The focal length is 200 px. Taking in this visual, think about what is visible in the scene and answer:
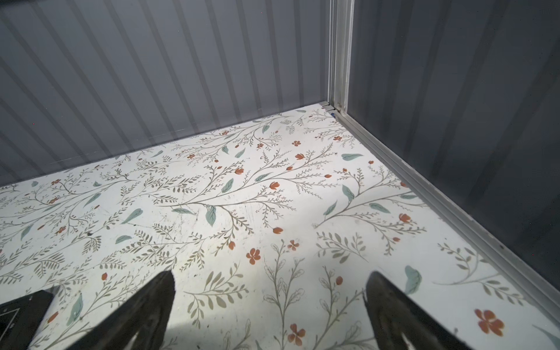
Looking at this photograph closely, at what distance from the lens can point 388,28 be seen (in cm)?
31.0

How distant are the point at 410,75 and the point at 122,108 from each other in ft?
1.842

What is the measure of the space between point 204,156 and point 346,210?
0.908ft

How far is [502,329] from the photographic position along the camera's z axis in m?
0.144

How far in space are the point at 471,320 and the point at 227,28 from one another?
1.666ft

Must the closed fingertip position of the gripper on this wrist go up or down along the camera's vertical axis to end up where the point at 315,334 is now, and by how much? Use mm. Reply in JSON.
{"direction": "down", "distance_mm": 76}

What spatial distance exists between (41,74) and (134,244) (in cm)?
39.7

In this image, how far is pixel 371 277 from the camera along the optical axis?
9.3 cm

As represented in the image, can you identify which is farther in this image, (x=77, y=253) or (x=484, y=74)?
(x=77, y=253)

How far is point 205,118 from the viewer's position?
0.490 m

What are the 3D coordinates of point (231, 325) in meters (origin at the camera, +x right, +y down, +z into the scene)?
(-0.035, 0.130, 0.175)

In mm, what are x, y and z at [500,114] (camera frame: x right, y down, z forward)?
(234, -53, 199)

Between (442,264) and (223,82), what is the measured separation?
46.5 centimetres

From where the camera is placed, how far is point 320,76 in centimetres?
48.4

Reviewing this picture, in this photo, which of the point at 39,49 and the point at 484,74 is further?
the point at 39,49

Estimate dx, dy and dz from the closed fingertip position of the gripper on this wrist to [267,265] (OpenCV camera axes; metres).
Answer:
(-0.003, 0.045, 0.115)

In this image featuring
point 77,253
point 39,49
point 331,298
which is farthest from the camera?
point 39,49

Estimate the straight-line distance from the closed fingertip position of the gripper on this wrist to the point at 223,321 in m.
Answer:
0.122

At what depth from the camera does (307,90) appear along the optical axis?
498mm

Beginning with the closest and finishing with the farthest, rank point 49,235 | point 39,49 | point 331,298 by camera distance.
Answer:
point 331,298, point 49,235, point 39,49

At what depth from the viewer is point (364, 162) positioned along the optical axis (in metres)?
0.299

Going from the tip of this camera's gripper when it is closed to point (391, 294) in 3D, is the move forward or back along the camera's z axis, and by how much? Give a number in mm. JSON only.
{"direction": "back", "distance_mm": 17}

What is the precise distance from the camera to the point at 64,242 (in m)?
0.285

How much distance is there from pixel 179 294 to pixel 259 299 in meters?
0.085

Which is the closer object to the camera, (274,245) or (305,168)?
(274,245)

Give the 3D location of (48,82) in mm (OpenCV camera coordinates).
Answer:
(-444, -165, 391)

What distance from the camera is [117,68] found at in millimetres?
399
